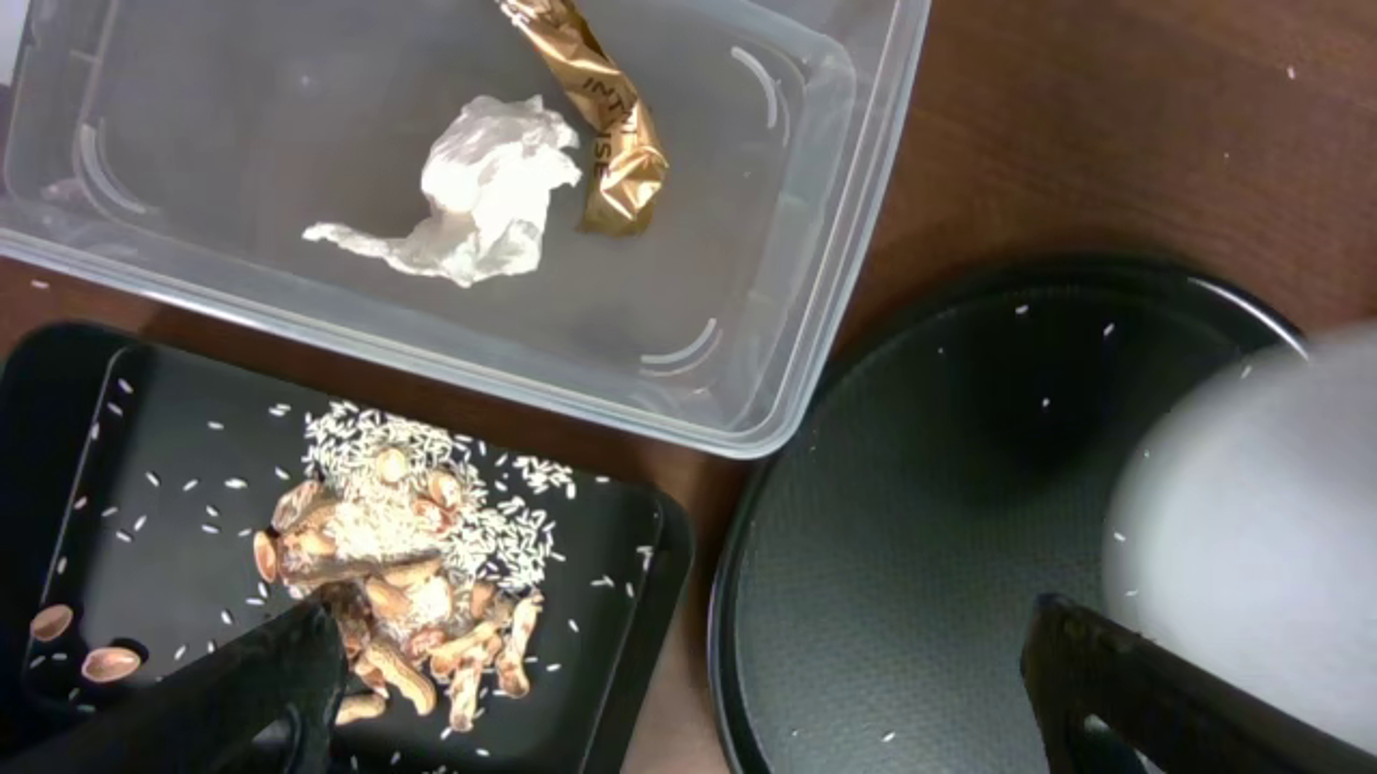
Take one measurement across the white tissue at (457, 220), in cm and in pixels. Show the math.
True size ~ 8.9 cm
Edges: (397, 268), (571, 132)
Apparent size = sqrt((571 - 397)**2 + (268 - 132)**2) = 221 px
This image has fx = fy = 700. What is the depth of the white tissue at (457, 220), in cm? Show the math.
Distance from the camera = focal length * true size / apparent size = 700 * 8.9 / 221 = 28.2 cm
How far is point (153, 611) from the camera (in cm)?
30.8
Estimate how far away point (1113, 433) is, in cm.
35.7
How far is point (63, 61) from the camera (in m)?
0.284
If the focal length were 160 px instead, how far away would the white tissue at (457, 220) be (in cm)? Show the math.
Distance from the camera = focal length * true size / apparent size = 160 * 8.9 / 221 = 6.4 cm
